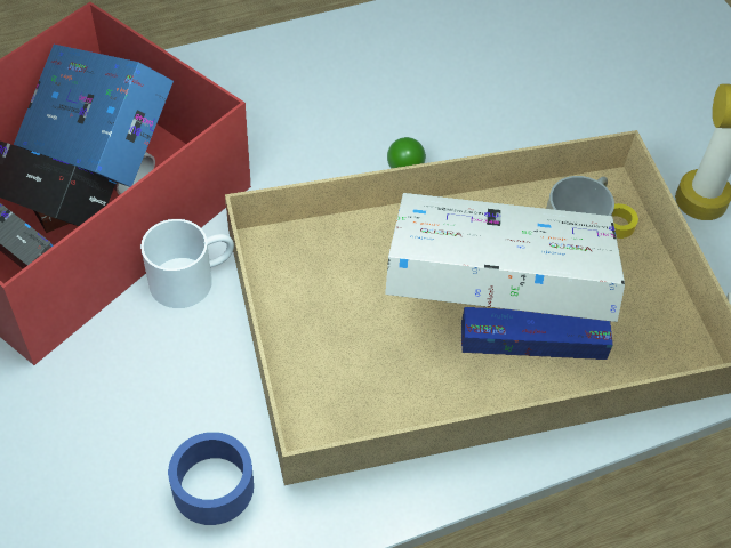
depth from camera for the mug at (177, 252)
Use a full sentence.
From where the picture was taken, the mug at (177, 252) is about 147 cm away.
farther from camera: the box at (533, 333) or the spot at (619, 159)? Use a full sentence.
Between the box at (533, 333) and the spot at (619, 159), the one lying at greater depth is the spot at (619, 159).
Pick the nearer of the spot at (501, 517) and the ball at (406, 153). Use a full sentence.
Weighing the spot at (501, 517) against the ball at (406, 153) for camera distance, the nearer is the ball at (406, 153).
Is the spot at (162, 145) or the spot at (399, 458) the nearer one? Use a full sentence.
Comparing the spot at (162, 145) and the spot at (399, 458), the smaller distance from the camera belongs to the spot at (399, 458).
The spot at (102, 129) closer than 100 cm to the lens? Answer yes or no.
No
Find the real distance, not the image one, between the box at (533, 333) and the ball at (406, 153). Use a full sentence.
The distance from the box at (533, 333) to the ball at (406, 153) is 34 cm.
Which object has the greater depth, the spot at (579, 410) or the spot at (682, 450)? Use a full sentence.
Comparing how far the spot at (579, 410) and the spot at (682, 450) are from the camera, the farther is the spot at (682, 450).
